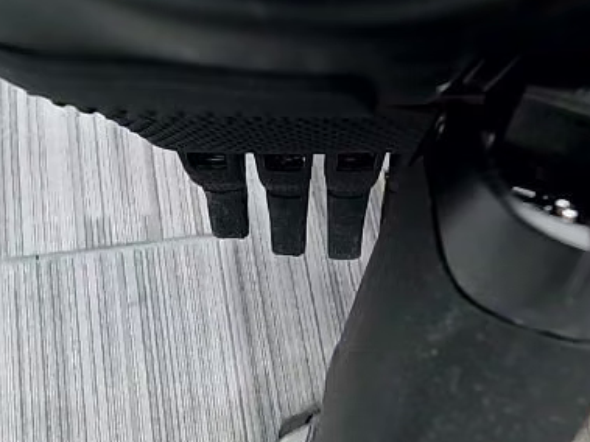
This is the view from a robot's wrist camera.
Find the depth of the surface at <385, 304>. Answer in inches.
2.6 in
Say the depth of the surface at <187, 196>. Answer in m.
0.670 m
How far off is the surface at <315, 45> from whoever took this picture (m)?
0.051 m
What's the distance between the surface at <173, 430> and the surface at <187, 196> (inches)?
12.0 in
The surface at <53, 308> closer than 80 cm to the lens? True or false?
True
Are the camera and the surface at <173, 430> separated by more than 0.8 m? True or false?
False
